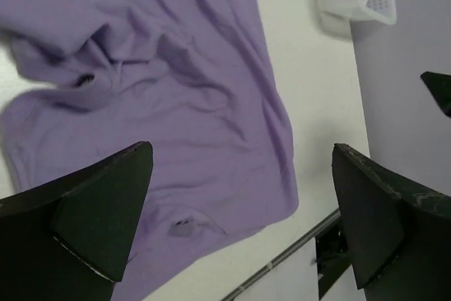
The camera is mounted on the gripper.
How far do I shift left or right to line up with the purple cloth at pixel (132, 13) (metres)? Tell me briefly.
Looks like 0.120 m left.
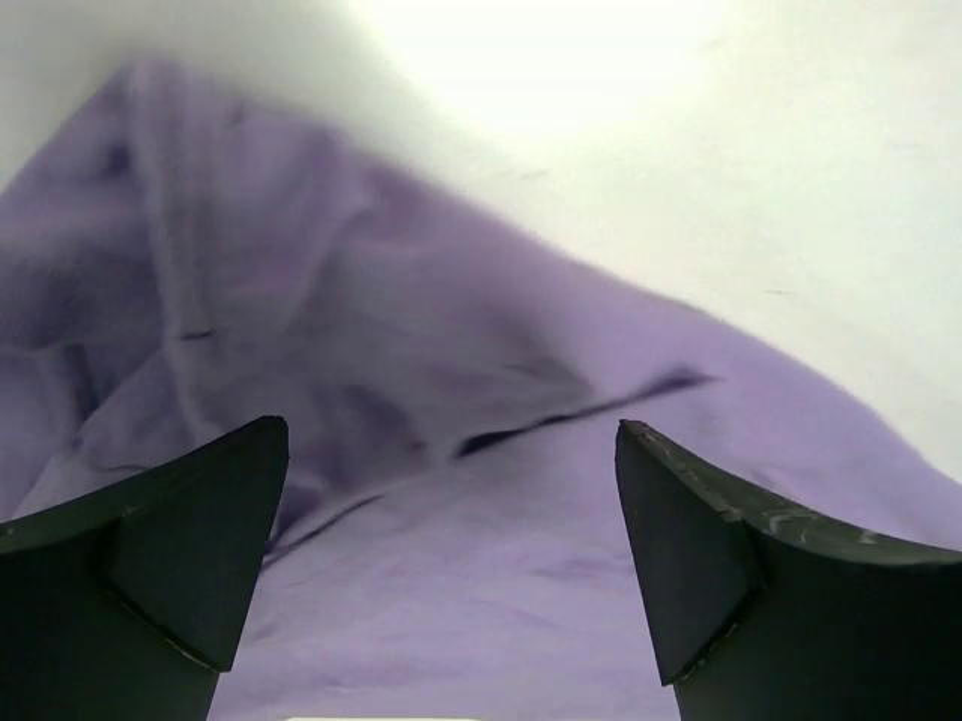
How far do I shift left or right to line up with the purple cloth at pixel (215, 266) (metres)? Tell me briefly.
Looks like 0.057 m left.
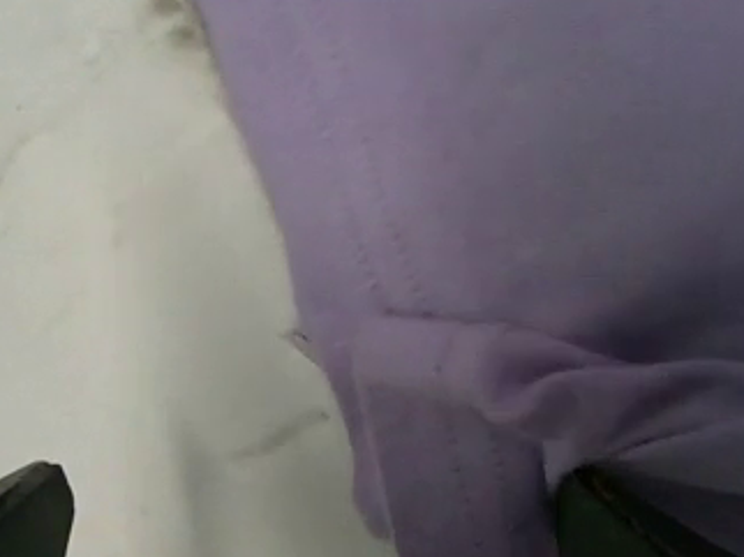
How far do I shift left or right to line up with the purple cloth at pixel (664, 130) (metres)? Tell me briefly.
Looks like 0.049 m right.
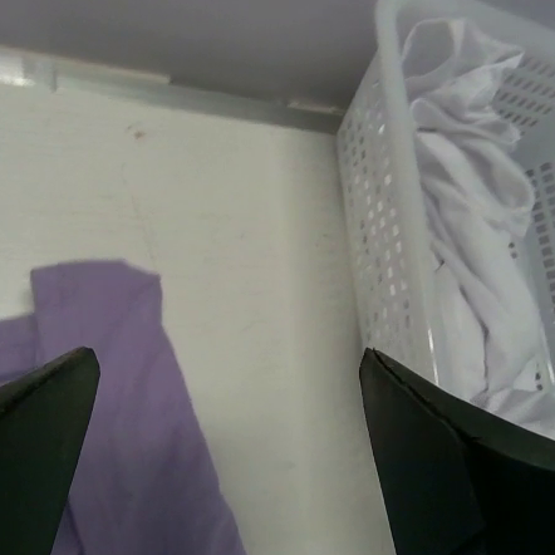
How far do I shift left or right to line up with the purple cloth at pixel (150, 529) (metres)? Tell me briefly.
Looks like 0.046 m left.
